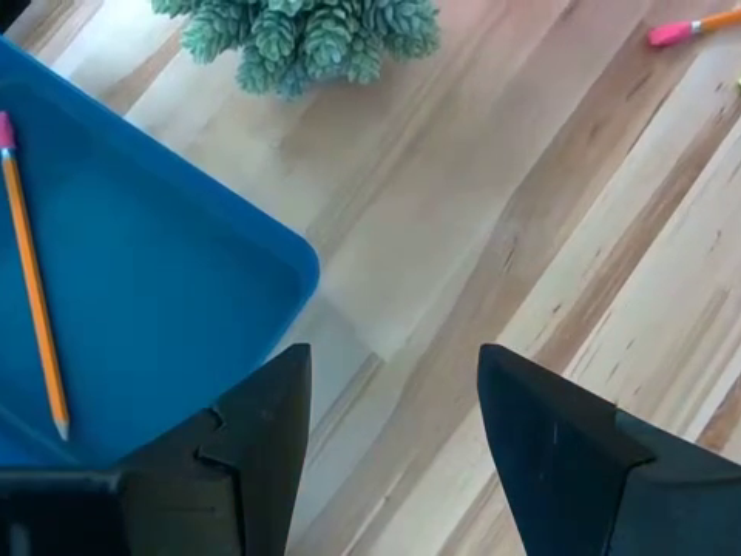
Q1. Once the photo is flipped left to right, which side of the frame holds the pink eraser at column 3, row 136, left or right?
A1. right

Q2. Of the orange pencil at column 666, row 36 or the pink eraser at column 3, row 136, which would a left-moving sweep hit last?
A2. the pink eraser

Q3. Cropping away the upper part of the picture bit by bit, which of the pink eraser at column 3, row 136 or the orange pencil at column 666, row 36 is the last to remain?
A3. the pink eraser

Q4. Pushing it away from the image centre, which direction does the blue bin at column 181, row 275 go: right or left?
A4. left

